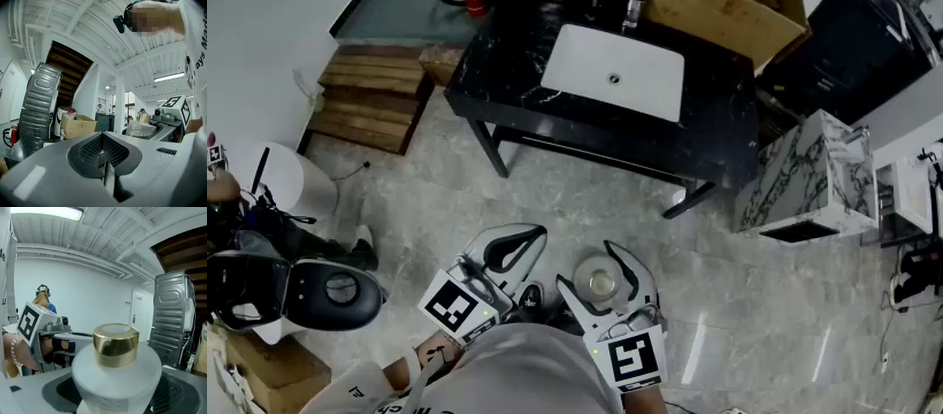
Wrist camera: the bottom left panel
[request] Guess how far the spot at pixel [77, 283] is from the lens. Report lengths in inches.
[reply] Roughly 86.5 inches
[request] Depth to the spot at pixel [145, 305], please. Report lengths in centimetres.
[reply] Roughly 319.3 centimetres
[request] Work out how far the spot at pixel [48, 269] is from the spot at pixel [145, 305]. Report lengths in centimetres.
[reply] Roughly 334.9 centimetres
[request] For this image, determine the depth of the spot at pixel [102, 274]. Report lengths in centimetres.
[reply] Roughly 247.6 centimetres
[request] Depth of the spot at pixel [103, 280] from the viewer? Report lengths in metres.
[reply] Roughly 2.494 metres
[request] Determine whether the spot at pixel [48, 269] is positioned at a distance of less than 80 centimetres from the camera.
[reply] No
